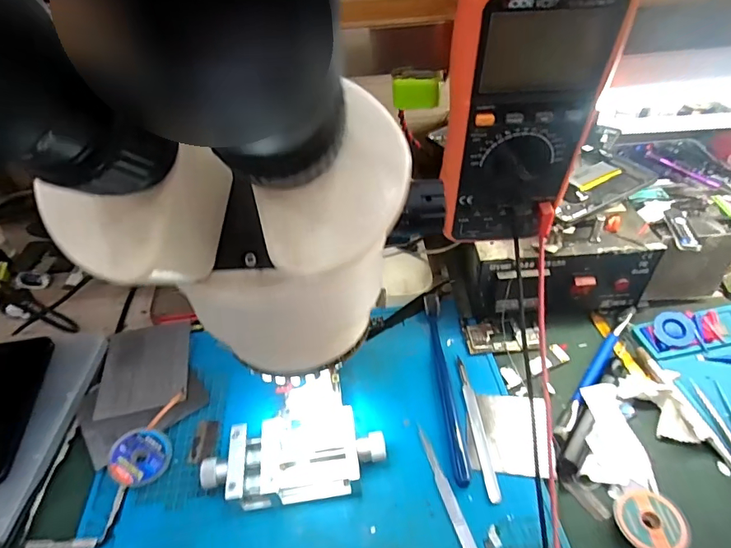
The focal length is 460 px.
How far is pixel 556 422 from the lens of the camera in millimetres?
380

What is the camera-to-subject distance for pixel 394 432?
384mm

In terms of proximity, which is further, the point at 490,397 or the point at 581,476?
the point at 490,397

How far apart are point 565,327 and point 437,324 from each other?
5.08 inches

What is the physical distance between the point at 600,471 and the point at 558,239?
18.9 centimetres

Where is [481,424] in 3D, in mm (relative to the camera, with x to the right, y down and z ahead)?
(97, 126, 384)

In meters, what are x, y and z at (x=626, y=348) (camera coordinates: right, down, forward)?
(0.242, 0.069, 0.426)

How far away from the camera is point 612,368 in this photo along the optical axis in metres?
0.405

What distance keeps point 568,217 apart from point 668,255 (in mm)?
100

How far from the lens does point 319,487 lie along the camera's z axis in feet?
1.129

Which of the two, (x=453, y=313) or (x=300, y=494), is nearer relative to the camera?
(x=300, y=494)

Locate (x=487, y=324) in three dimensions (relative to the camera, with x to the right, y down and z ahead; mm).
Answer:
(122, 50, 459)

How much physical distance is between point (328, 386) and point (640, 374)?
277 mm

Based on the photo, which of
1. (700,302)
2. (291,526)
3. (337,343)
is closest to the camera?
(337,343)

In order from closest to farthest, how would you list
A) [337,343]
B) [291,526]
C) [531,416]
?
[337,343] < [291,526] < [531,416]

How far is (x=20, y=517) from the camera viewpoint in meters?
0.346

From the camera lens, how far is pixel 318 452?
355 millimetres

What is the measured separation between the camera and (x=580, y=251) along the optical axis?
40.9 centimetres

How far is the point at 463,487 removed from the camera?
348 mm

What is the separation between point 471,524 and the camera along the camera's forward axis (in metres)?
0.330

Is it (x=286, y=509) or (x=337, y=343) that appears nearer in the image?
(x=337, y=343)

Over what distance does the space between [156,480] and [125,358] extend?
13.7 centimetres

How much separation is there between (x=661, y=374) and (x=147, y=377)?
46.5 cm
